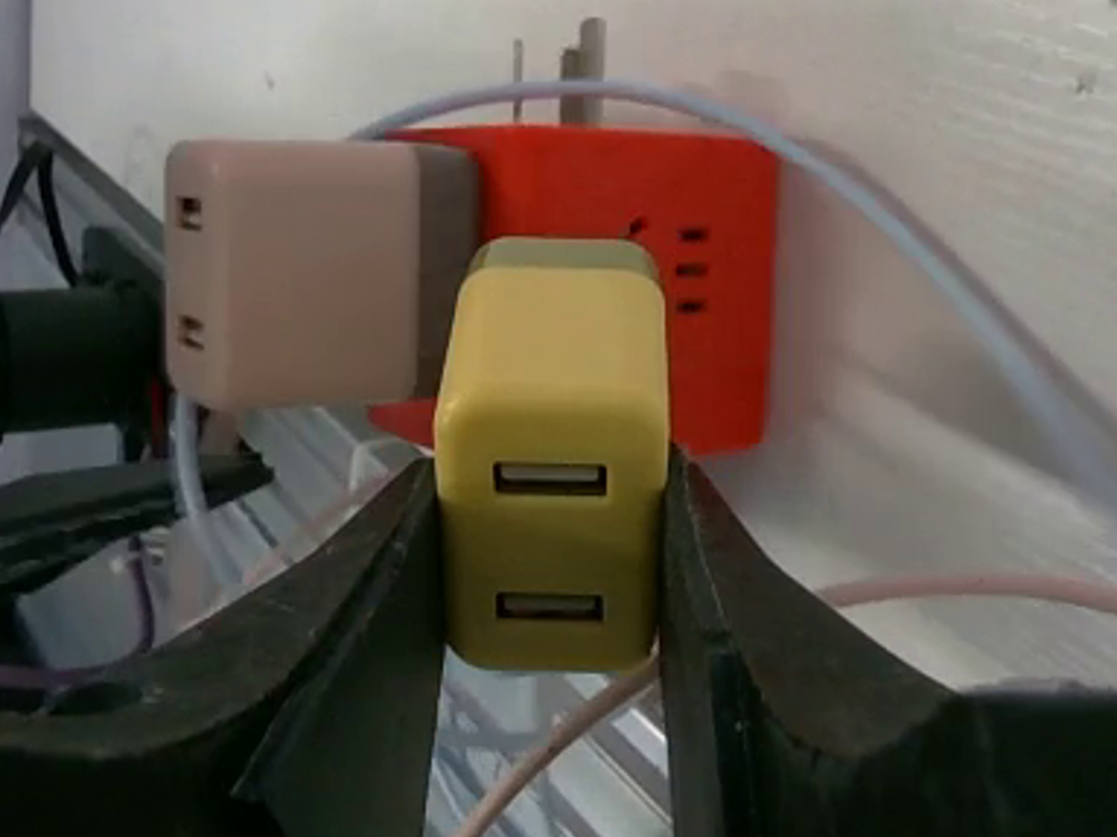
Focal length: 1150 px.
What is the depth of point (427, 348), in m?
0.183
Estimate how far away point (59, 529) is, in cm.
18.4
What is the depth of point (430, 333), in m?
0.183
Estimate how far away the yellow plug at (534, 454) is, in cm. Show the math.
Real size ~ 2.5 cm
Opposite edges: (436, 454), (666, 454)
Size in the image = 666 - 436 = 230 px
Distance = focal length * real size / size in the image = 1150 * 2.5 / 230 = 12.5 cm
